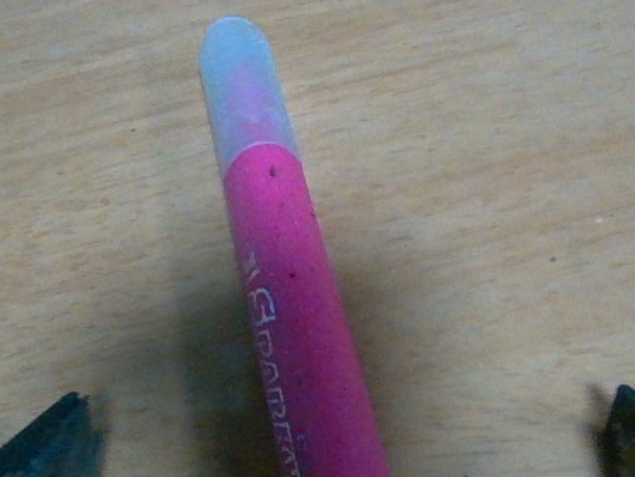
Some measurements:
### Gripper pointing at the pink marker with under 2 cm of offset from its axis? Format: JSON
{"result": true}

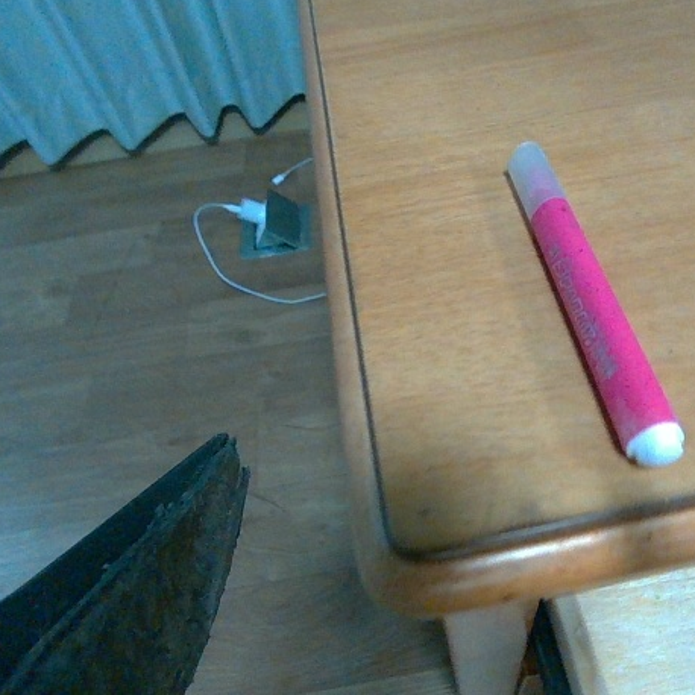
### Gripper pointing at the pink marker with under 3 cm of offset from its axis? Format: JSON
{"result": false}

